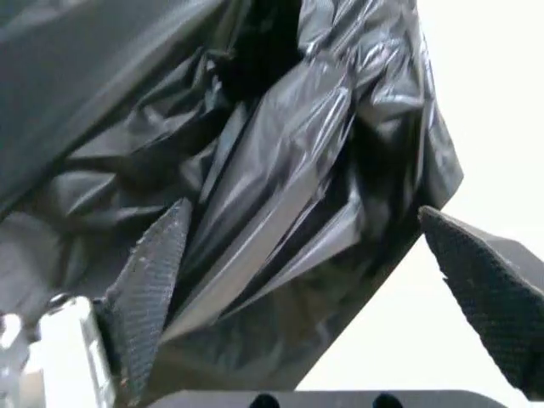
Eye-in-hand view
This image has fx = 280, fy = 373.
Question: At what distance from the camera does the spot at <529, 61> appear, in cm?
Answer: 29.1 cm.

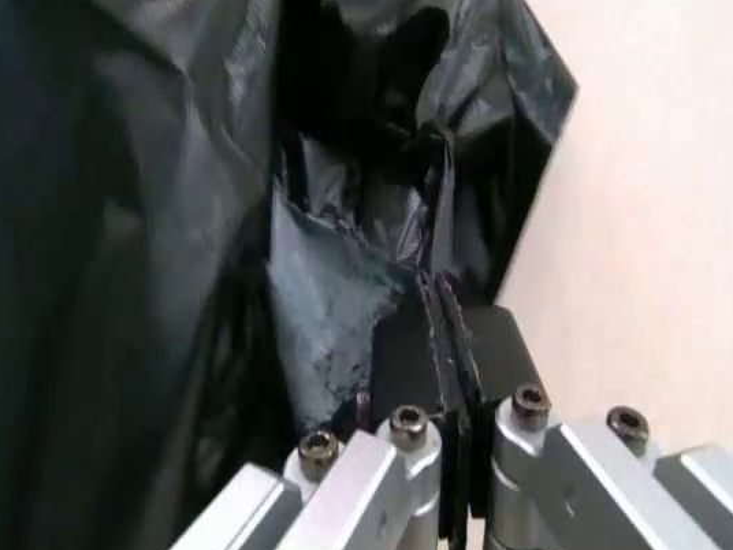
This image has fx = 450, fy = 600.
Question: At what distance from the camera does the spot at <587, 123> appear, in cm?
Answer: 27.3 cm.

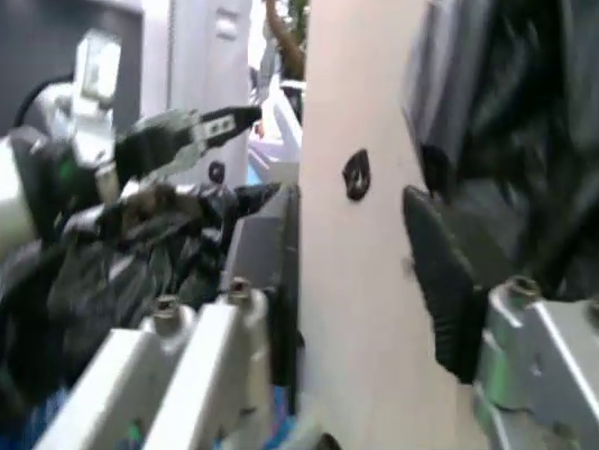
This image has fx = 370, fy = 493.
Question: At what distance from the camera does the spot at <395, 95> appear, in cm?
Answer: 55.2 cm.

